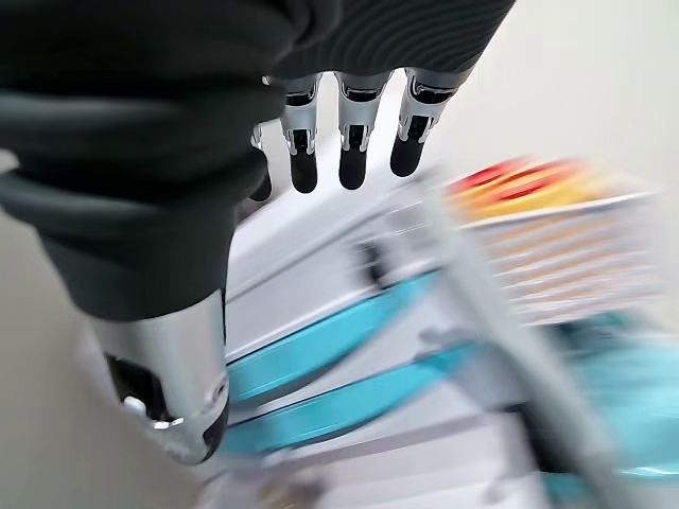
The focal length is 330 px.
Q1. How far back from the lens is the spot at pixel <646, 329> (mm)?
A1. 341 mm.

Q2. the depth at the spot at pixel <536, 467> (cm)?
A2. 33.7 cm.

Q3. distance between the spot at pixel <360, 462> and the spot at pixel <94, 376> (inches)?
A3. 21.6 in.

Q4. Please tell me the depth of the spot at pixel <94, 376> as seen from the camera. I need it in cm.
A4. 64.7 cm.

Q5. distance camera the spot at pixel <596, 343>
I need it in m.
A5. 0.367 m.

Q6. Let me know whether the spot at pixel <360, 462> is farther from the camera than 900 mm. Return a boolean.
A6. False

